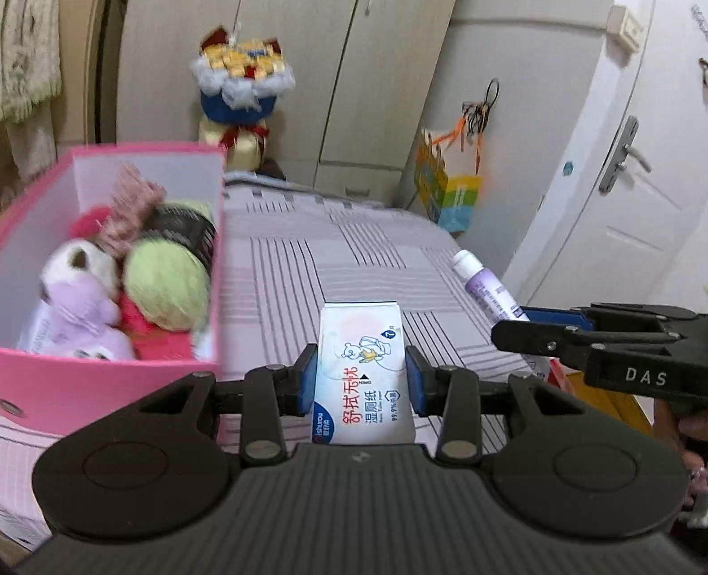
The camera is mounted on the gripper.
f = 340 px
**depth check: the wet-wipe pack at <364, 379> vs the green yarn ball at <166, 284>, which is farther**
green yarn ball

**Determine the distance from the lilac plush toy at <81, 311> to the striped bed at <309, 266>. [m] Roughly is fine.**
0.27

**What's the distance to the striped bed at <309, 266> from the camera position? [m] Roughly is fine.**
0.41

**Determine whether the pink box at <108, 383> is located at a distance greater than 0.3 metres from the camera. Answer yes or no.**
no

**Is pixel <457, 81> in excess of 2 metres from the lens? Answer yes or no.**
no

**How far off is the lilac plush toy at <81, 311> from whoever took this picture? [m] Roughly is fine.**
0.19

**quick check: pixel <227, 393> or pixel <460, 235> closer to cam?**
pixel <227, 393>

**What distance separates pixel <493, 24> from the camera? [m] Roughly is fine.**
0.73

